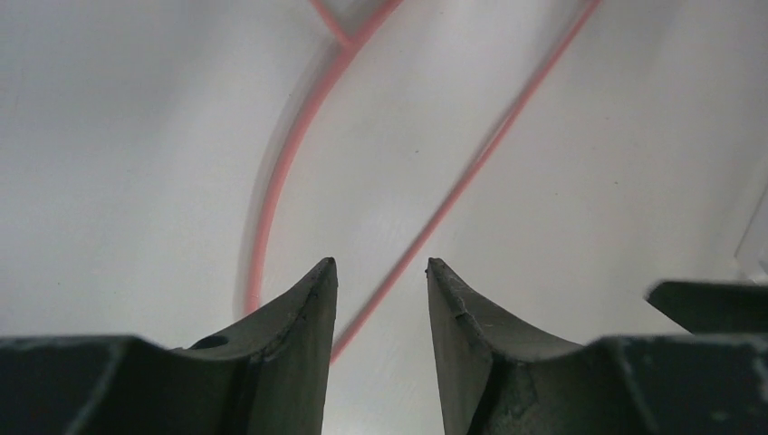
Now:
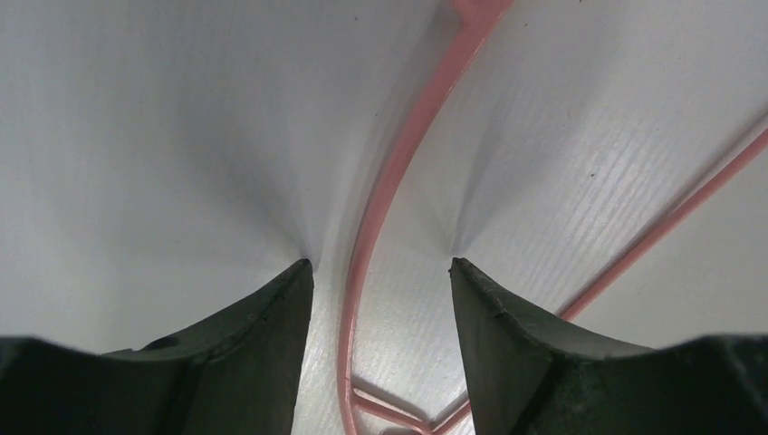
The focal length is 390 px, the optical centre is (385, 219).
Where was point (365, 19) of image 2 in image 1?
[285, 40]
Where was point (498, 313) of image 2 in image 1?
on the gripper
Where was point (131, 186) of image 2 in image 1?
[100, 123]
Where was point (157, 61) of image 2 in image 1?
[146, 39]
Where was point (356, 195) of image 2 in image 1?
[271, 150]
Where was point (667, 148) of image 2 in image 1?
[453, 142]
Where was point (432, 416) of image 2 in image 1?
hidden
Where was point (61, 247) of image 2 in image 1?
[14, 169]
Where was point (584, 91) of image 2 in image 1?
[406, 101]
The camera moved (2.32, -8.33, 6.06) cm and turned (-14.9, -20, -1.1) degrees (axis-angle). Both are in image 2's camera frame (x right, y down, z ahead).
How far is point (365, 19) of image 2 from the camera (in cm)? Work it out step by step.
Match in image 1: (285, 40)
Lens distortion: small
Without the rotation = (285, 40) rotated by (14.9, 20, 1.1) degrees = (424, -97)
Parallax in y = -97 - 19 = -116 px
Pixels from centre = -97 - 219 = -316 px
Depth = (focal length * move down - pixels from centre * move ahead) / parallax = (390 * (-8.33) - (-316) * 6.06) / (-116) = (-3248.7 - (-1914.96)) / (-116) = -1333.74 / (-116) = 11.5 cm
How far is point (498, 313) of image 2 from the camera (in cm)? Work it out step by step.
Match in image 1: it moves with the camera, so can't triangulate
Depth ~ 9.0 cm
